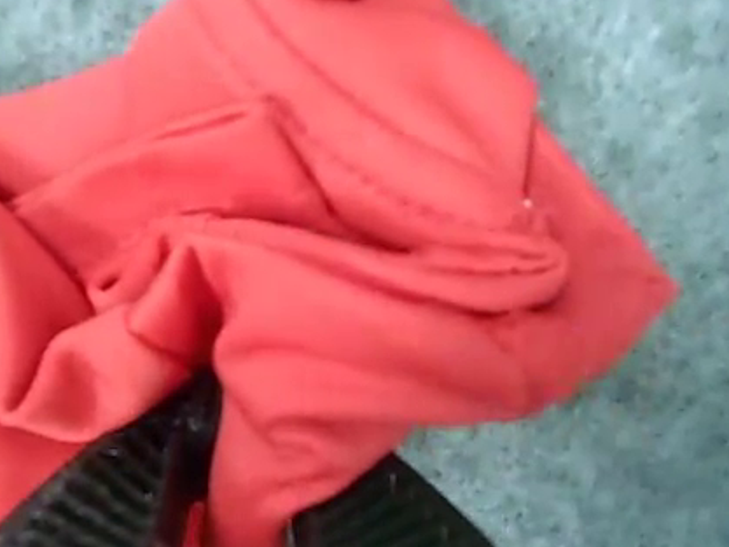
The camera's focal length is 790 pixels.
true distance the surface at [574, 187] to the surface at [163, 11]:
0.06 m
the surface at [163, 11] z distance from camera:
0.10 m
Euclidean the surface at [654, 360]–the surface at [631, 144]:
0.03 m
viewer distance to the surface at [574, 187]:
0.10 m
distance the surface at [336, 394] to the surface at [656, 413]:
0.06 m
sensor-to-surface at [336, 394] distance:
0.10 m
